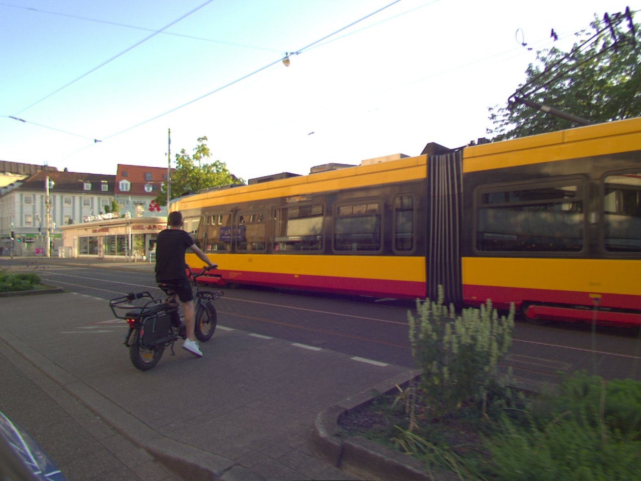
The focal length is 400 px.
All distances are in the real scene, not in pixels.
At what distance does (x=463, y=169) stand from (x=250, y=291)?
289 inches

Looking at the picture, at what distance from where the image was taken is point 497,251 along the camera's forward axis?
23.4 feet

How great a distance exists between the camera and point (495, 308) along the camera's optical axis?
8378 millimetres

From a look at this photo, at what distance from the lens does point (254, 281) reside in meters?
12.1

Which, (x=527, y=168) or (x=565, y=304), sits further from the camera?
(x=527, y=168)

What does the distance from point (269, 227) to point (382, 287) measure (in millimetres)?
5007

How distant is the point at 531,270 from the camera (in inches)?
262

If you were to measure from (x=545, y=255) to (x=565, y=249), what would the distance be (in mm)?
295

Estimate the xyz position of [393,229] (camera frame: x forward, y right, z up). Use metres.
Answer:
(10.27, 1.89, 0.26)

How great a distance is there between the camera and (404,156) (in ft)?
27.9

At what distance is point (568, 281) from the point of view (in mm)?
6264

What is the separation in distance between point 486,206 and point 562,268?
1.63 metres

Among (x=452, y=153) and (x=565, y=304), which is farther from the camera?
(x=452, y=153)

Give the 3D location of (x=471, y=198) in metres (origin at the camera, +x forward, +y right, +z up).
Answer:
(7.56, 2.91, 0.78)

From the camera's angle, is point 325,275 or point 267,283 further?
point 267,283

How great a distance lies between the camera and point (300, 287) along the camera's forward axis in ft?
35.1

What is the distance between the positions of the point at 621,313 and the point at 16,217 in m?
87.9

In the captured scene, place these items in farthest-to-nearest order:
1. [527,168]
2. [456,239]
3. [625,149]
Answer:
[456,239]
[527,168]
[625,149]

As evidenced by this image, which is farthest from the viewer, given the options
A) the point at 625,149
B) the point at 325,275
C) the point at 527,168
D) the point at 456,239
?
the point at 325,275

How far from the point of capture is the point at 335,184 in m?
9.84

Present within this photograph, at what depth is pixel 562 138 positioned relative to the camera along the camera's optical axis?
6.41 m

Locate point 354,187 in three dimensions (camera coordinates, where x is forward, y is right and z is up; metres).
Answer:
(9.50, 0.82, 1.22)

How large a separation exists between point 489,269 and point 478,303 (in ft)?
2.60
